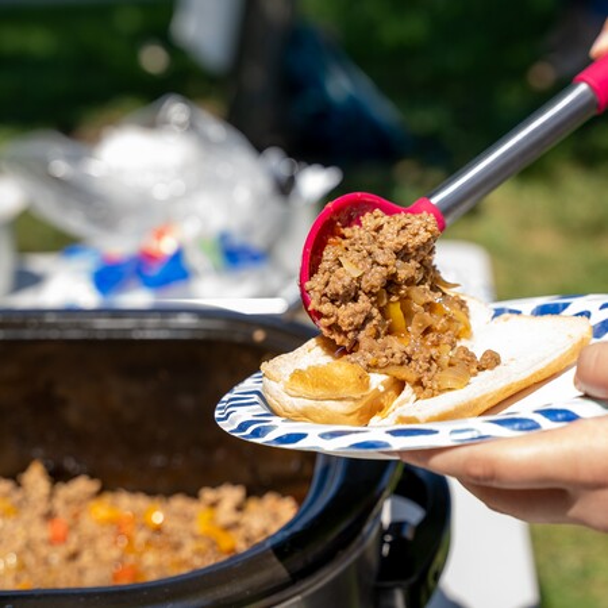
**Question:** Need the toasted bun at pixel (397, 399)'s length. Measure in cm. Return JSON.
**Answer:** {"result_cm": 16.9}

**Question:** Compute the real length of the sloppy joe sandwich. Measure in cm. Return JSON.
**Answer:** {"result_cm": 17.1}

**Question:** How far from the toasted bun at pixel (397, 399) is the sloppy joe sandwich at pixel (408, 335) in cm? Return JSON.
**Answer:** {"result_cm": 4.2}

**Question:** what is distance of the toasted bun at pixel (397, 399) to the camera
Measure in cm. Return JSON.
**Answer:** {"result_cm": 80.7}

